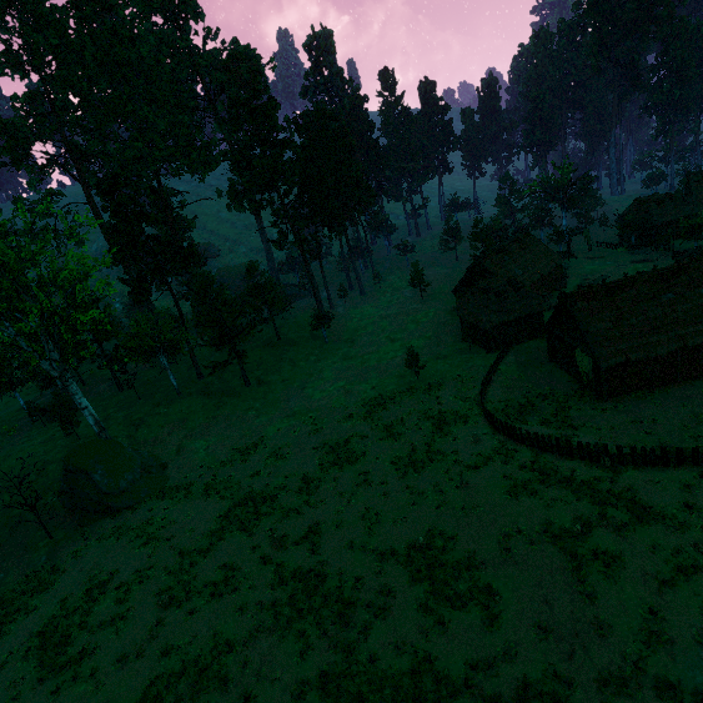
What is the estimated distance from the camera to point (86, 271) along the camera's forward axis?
110 feet

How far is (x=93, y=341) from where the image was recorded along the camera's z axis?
48.9m

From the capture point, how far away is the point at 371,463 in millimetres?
30178

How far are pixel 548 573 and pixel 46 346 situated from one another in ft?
127

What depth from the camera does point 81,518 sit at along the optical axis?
32.1 metres

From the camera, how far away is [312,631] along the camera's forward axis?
19338 mm

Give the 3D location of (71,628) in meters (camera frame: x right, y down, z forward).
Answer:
(-15.52, 15.31, 22.68)

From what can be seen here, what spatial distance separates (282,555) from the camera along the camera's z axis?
24.0 m

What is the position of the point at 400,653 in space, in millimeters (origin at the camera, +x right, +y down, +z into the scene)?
(2058, 12785, 17528)

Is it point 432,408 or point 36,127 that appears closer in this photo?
point 432,408

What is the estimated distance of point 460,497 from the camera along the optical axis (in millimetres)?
24084

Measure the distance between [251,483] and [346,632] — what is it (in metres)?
14.8

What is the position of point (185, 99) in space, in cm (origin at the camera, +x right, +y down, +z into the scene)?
(-2260, -3439, 5279)

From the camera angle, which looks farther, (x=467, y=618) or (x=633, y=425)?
(x=633, y=425)

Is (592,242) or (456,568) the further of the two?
(592,242)

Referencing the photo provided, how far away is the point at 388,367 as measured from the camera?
44.0 m

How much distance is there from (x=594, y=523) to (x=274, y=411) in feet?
99.2

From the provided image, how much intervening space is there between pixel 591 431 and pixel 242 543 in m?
24.9

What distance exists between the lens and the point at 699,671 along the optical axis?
13898 mm

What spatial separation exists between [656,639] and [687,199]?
2753 inches

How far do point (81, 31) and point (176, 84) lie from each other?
1184 cm

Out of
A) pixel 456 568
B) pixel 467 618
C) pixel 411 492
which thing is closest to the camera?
pixel 467 618

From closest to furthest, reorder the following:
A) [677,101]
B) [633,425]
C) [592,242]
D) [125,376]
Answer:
[633,425] → [125,376] → [592,242] → [677,101]
